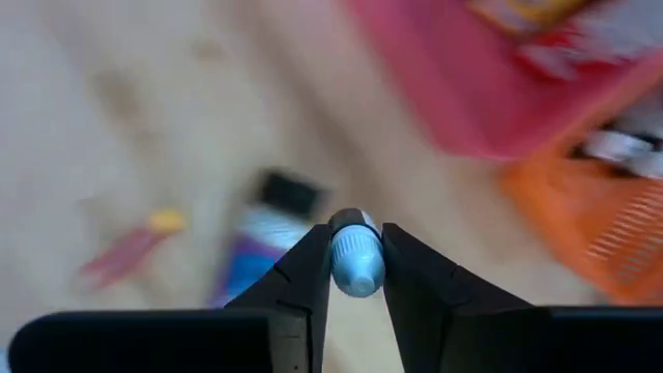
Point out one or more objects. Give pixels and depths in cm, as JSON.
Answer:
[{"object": "small pale-blue rounded cap", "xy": [356, 258], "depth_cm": 9.0}]

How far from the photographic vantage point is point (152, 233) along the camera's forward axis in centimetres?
22.6

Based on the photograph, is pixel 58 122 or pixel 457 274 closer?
pixel 457 274

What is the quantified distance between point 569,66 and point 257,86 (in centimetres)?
21.6

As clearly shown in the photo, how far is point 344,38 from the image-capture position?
0.247 meters

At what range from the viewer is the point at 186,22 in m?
0.234

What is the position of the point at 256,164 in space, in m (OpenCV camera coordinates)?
(-0.052, -0.014, 0.239)

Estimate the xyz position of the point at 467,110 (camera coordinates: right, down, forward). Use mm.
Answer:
(105, -57, 257)

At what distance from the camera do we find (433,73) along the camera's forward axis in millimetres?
255

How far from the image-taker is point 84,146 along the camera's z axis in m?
0.225

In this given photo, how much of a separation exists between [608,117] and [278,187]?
0.249m

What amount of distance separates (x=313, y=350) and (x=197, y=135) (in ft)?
0.658

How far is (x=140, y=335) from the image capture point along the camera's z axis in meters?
0.035

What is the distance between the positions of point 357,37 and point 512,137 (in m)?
0.128

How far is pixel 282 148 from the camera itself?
241 mm

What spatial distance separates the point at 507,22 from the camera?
0.247m

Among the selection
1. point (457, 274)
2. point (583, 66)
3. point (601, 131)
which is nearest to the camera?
point (457, 274)

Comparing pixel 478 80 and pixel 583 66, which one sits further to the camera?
pixel 478 80
